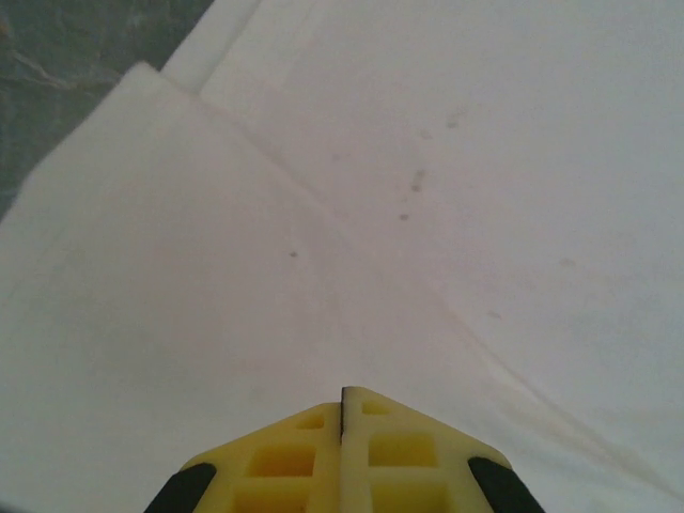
**Question:** The spot at pixel [291, 452] is how far from the camera? (in centimeters) Roughly is fine.
**Answer:** 7

**Question:** Which is nearest the camera out of the spot at pixel [579, 213] and the spot at pixel [190, 224]?
**Answer:** spot at pixel [190, 224]

**Question:** Determine whether the spot at pixel [26, 87] is positioned at a distance of less than 20 cm from the camera. Yes or no?
**Answer:** yes

**Question:** The spot at pixel [494, 276] — depth? (in centimeters) Roughly is fine.
**Answer:** 18

